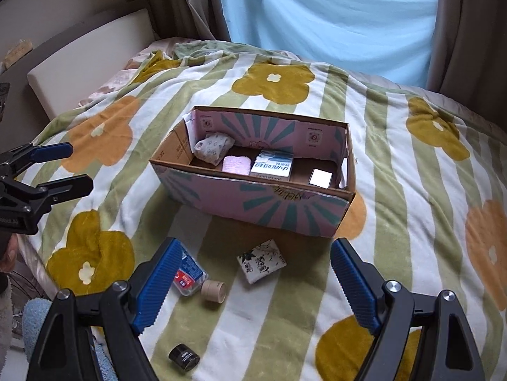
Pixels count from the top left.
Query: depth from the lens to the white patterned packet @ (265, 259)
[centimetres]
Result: 30.6 cm
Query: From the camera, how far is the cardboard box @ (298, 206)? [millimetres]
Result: 292 mm
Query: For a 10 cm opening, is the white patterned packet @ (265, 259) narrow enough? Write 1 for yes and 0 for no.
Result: 1
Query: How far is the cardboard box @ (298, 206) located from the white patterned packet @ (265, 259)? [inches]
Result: 3.6 in
